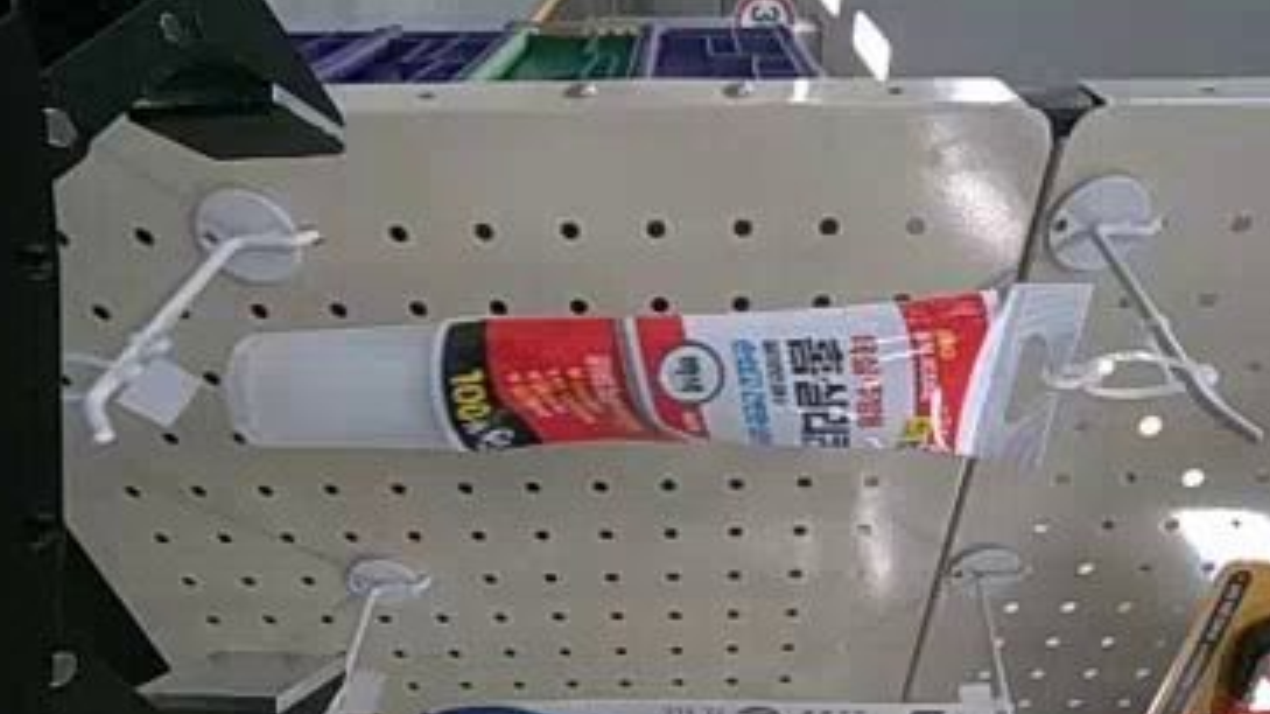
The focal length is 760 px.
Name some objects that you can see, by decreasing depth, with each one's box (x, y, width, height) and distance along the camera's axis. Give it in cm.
white plastic hook: [1046, 175, 221, 269], 25.0 cm
red packaged item: [227, 284, 865, 178], 17.8 cm

